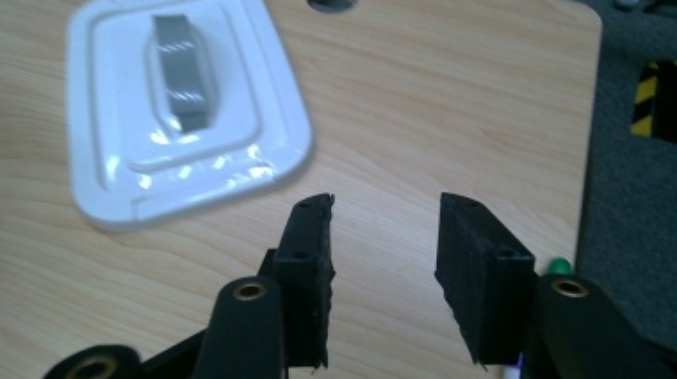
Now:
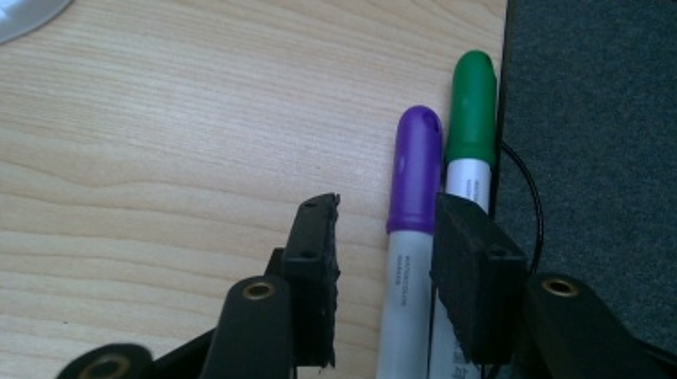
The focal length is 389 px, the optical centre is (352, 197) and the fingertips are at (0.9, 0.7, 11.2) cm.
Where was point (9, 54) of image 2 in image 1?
[266, 201]
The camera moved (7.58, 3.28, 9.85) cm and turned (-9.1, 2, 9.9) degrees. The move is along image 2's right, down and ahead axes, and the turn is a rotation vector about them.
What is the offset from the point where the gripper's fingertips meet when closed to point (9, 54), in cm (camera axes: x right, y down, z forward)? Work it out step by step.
In image 1: (266, 201)
Lens distortion: small
Without the rotation = (266, 201) rotated by (9.1, -2, -9.9) degrees = (248, 155)
Disparity in x = 248 - 9 = 239 px
Pixels from centre = 248 - 352 = -104 px
Depth = (focal length * move right - pixels from centre * move ahead) / disparity = (389 * 7.58 - (-104) * 9.85) / 239 = (2948.62 - (-1024.4)) / 239 = 3973.02 / 239 = 16.6 cm
Right of the camera: about -14.8 cm
Down from the camera: about -6.2 cm
Offset = (right, down, depth) - fingertips = (-14.8, -6.2, 16.6) - (0.9, 0.7, 11.2) = (-15.7, -6.9, 5.4) cm
Would closing now pinch that exact spot? no
